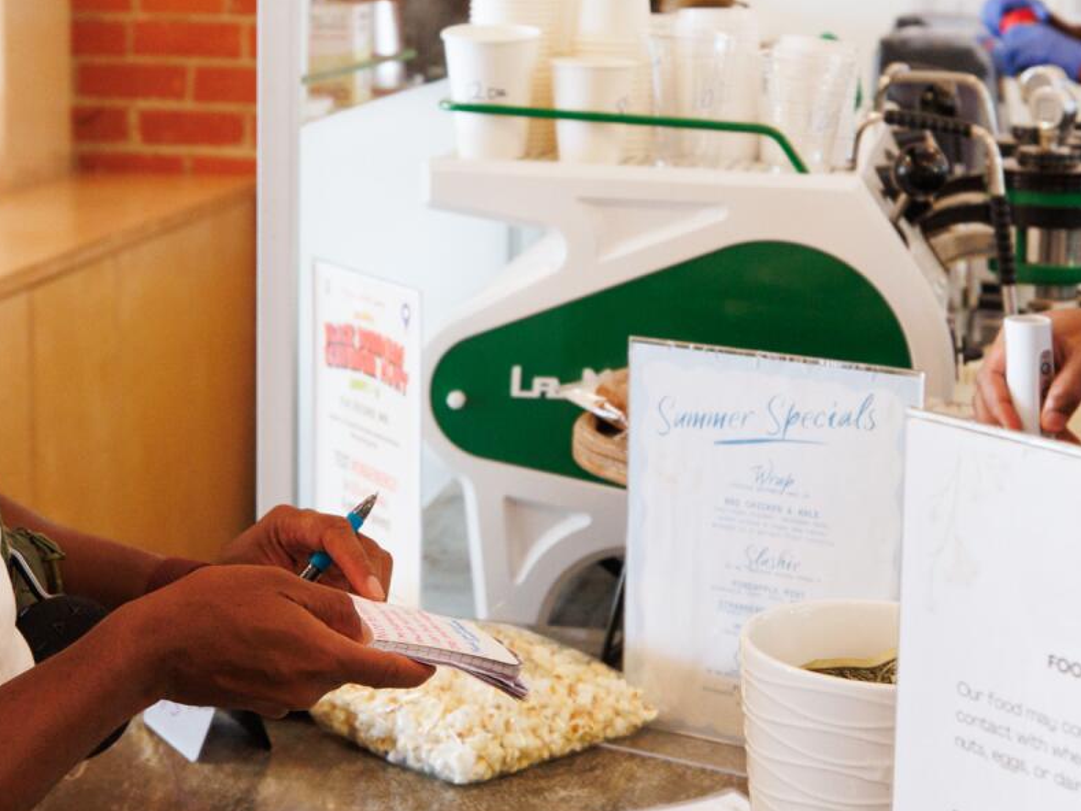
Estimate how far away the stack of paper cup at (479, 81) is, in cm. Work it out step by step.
Edges: (490, 24), (490, 159)
Real span ≈ 13.1 cm
Span in the image = 159 - 24 = 135 px
Focal length ≈ 2050 px
Distance from the camera = focal length * real span / span in the image = 2050 * 13.1 / 135 = 198.9 cm
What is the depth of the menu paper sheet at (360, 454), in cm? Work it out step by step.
Edges: (396, 282), (396, 600)
Real span ≈ 28.0 cm
Span in the image = 600 - 282 = 318 px
Distance from the camera = focal length * real span / span in the image = 2050 * 28.0 / 318 = 180.5 cm
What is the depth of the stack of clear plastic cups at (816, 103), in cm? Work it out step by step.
Edges: (811, 35), (811, 172)
Real span ≈ 13.5 cm
Span in the image = 172 - 35 = 137 px
Distance from the camera = focal length * real span / span in the image = 2050 * 13.5 / 137 = 202.0 cm
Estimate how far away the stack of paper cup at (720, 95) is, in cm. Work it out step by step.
Edges: (712, 7), (729, 167)
Real span ≈ 15.9 cm
Span in the image = sqrt((729 - 712)^2 + (167 - 7)^2) = 161 px
Distance from the camera = focal length * real span / span in the image = 2050 * 15.9 / 161 = 202.5 cm
